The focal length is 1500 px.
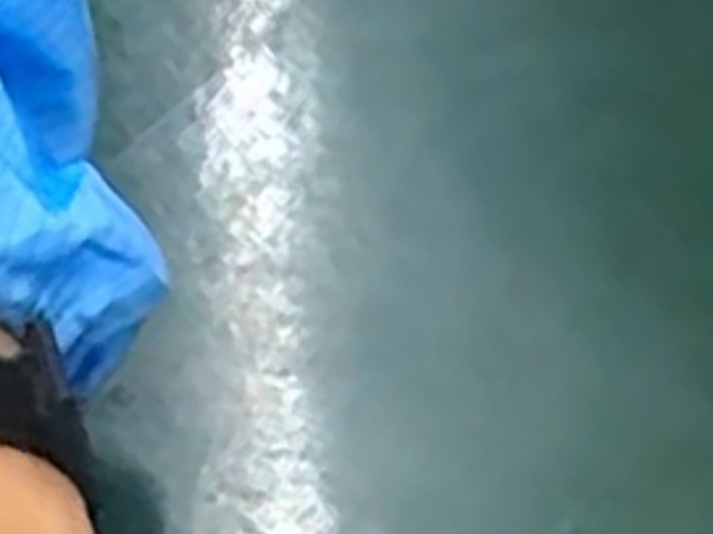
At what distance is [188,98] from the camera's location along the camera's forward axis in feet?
1.303

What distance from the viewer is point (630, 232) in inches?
15.56

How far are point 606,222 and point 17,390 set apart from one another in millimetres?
198

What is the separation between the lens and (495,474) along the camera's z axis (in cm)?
33.4

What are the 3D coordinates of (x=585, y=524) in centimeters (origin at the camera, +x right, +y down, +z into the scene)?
(4.8, 5.4, 32.4)

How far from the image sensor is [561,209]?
0.399 meters

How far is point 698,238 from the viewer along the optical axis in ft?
1.291

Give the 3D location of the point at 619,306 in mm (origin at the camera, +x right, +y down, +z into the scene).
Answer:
(65, 10, 375)

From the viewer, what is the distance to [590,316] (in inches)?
14.65

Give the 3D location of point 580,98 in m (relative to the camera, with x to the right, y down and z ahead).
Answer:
(0.064, -0.048, 0.430)

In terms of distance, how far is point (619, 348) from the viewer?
363mm

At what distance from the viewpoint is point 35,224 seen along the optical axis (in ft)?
0.838

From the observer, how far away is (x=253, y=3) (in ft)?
1.388
